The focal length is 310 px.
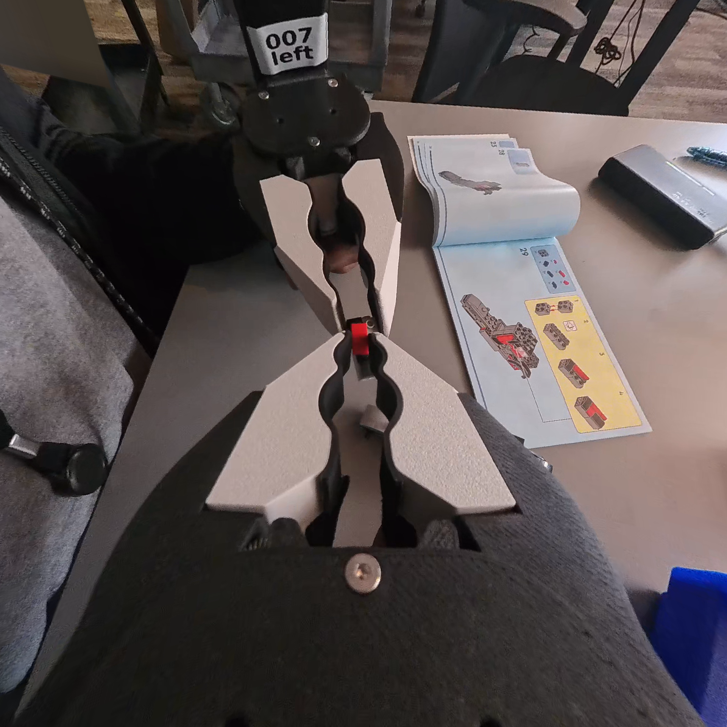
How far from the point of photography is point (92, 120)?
1.242 metres

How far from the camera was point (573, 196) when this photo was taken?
27.6 centimetres

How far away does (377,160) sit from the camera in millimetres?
173

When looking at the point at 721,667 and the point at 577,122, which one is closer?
the point at 721,667

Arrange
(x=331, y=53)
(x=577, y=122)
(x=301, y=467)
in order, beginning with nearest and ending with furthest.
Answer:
(x=301, y=467) → (x=577, y=122) → (x=331, y=53)

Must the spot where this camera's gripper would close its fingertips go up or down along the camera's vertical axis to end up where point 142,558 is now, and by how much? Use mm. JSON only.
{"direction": "down", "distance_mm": 50}

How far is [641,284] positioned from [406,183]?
25.2cm

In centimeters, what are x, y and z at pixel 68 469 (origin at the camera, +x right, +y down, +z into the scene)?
(-17.6, 6.3, 18.2)

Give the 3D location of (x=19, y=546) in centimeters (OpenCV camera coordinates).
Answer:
(-18.5, 9.9, 16.4)

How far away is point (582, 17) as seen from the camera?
55.5 cm

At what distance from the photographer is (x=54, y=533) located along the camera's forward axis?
18.2 centimetres

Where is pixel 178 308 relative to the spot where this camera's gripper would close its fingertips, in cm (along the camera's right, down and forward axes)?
(-15.9, -3.3, 11.2)

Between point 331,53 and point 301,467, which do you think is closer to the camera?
point 301,467

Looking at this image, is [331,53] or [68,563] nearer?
[68,563]

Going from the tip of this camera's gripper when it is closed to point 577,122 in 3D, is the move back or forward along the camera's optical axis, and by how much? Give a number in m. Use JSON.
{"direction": "forward", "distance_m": 0.235}

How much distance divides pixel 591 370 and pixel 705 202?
23.1cm

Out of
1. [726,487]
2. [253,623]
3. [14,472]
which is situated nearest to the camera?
[253,623]

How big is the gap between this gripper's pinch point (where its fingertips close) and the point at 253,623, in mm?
121

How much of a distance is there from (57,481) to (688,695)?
0.336 meters

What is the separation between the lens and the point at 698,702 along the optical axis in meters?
0.132

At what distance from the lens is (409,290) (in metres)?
0.279

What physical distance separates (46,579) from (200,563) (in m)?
0.217

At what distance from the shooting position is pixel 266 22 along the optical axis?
0.468 feet

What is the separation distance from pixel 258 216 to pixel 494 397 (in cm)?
20.4

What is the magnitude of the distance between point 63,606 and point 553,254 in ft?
1.498

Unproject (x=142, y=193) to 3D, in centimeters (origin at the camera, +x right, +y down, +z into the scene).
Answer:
(-18.4, -14.1, 25.3)
